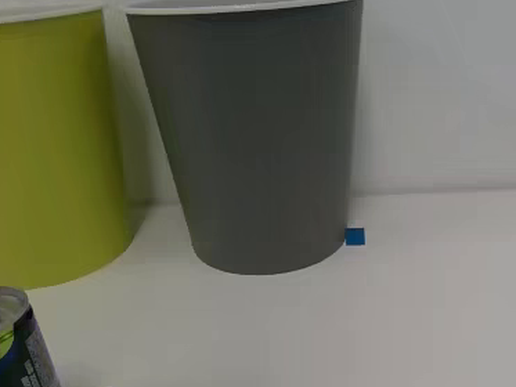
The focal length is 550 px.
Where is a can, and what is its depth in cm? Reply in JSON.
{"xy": [14, 372], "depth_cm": 27.4}
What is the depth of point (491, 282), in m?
0.465
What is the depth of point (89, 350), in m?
0.410
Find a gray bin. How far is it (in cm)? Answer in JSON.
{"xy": [260, 133], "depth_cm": 42.4}
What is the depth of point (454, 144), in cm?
62.7
